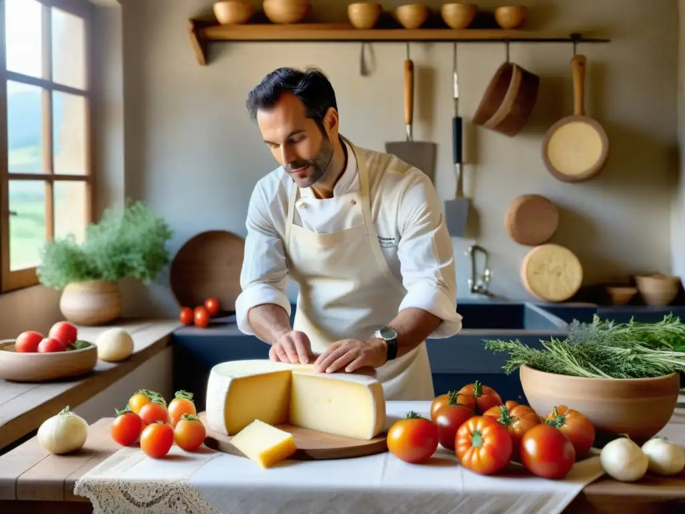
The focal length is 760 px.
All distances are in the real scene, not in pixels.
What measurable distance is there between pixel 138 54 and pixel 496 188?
171 centimetres

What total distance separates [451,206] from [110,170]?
1533 mm

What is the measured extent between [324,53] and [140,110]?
865 millimetres

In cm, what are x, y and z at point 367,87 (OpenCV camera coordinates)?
(11, -75, 339)

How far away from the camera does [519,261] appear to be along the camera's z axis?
11.3 feet

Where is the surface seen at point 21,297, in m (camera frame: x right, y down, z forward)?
(-1.17, 0.15, 2.79)

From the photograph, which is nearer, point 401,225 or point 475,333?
point 401,225

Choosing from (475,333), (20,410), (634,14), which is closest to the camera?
(20,410)

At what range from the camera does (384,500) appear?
1.23 meters

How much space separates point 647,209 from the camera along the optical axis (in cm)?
342

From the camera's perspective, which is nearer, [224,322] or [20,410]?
[20,410]

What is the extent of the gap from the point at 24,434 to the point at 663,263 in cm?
276

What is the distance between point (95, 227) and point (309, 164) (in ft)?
5.06

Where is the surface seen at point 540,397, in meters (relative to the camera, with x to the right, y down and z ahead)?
(0.38, 0.27, 1.46)

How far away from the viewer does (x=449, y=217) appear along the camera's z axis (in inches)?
133

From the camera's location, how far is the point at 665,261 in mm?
3434

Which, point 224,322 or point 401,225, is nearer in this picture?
point 401,225

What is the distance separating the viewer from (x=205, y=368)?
9.87ft

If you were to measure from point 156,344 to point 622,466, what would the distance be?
1.94m

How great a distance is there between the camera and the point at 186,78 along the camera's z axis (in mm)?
3420

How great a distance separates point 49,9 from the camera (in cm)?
304

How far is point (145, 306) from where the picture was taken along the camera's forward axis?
11.5 feet

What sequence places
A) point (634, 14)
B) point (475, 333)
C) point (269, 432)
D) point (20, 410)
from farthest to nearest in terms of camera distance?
point (634, 14), point (475, 333), point (20, 410), point (269, 432)
